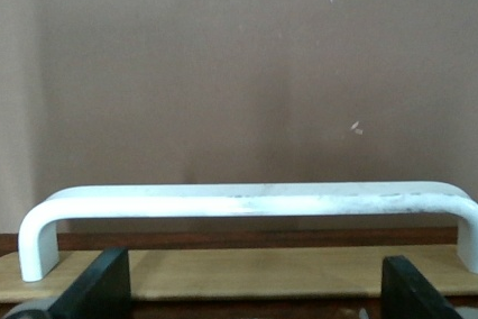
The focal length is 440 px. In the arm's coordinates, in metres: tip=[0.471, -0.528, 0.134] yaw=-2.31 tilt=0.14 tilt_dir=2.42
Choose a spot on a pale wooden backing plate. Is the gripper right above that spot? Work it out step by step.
Pale wooden backing plate: pixel (253, 273)
Spot straight below the gripper: (260, 271)
Error right in the picture ≈ -0.005 m
Error up in the picture ≈ -0.011 m
Picture right, in the arm's axes = (cos(yaw), sin(yaw)) = (cos(-2.31), sin(-2.31)) = (-0.674, -0.739)
Picture up, in the arm's axes = (-sin(yaw), cos(yaw)) = (0.739, -0.674)
Move = error right * picture right + error up * picture up = -0.005 * (-0.674, -0.739) + (-0.011) * (0.739, -0.674) = (-0.005, 0.011) m
Target = tip + move = (0.471, -0.528) + (-0.005, 0.011) = (0.466, -0.517) m
Distance to move = sqrt((-0.005)^2 + 0.011^2) = 0.012 m
Lined up (within 0.02 m)? 0.012 < 0.02, so yes
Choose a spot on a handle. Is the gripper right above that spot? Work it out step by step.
Handle: pixel (410, 197)
Spot straight below the gripper: (260, 271)
Error right in the picture ≈ 0.060 m
Error up in the picture ≈ 0.021 m
Picture right, in the arm's axes = (cos(yaw), sin(yaw)) = (cos(-2.31), sin(-2.31)) = (-0.674, -0.739)
Picture up, in the arm's axes = (-sin(yaw), cos(yaw)) = (0.739, -0.674)
Move = error right * picture right + error up * picture up = 0.060 * (-0.674, -0.739) + 0.021 * (0.739, -0.674) = (-0.025, -0.058) m
Target = tip + move = (0.471, -0.528) + (-0.025, -0.058) = (0.446, -0.586) m
Distance to move = sqrt((-0.025)^2 + (-0.058)^2) = 0.063 m
Lined up (within 0.02 m)? 0.063 >= 0.02, so no
